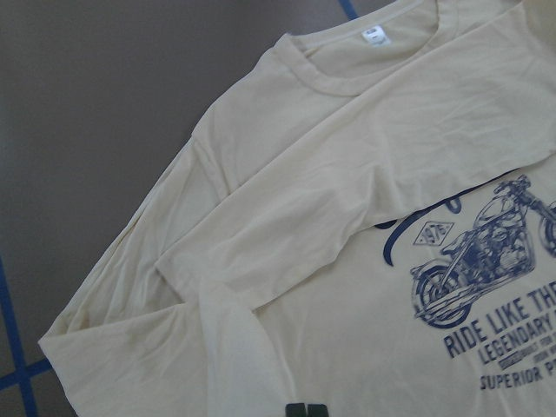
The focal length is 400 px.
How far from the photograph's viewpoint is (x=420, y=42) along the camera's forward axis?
1.298 feet

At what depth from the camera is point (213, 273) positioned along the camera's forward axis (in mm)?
350

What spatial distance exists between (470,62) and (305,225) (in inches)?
8.86

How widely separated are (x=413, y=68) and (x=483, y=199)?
0.141 meters

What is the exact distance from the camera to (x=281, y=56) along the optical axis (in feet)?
1.309

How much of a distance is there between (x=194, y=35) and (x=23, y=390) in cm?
36.3

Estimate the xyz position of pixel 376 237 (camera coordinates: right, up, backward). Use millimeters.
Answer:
(86, -23, -353)

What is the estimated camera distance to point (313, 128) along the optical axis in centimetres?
38.2

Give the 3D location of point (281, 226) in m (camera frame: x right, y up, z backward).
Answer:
(0.003, -0.014, -0.362)

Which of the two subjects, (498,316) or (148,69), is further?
(148,69)

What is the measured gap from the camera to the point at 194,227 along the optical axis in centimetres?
36.4

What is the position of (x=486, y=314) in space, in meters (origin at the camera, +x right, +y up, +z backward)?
(0.170, -0.084, -0.329)

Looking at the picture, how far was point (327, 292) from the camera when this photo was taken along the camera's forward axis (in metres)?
0.343

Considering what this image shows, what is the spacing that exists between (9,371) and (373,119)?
39.3 cm

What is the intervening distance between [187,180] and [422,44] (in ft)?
0.864

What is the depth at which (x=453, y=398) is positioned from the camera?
12.18 inches

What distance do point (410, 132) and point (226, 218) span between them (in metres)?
0.188

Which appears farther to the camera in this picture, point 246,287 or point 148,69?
point 148,69

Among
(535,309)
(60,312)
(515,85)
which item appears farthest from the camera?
(515,85)

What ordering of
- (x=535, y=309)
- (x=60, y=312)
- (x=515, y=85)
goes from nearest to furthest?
(x=535, y=309), (x=60, y=312), (x=515, y=85)

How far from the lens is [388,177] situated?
0.366m

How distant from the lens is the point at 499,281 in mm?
337
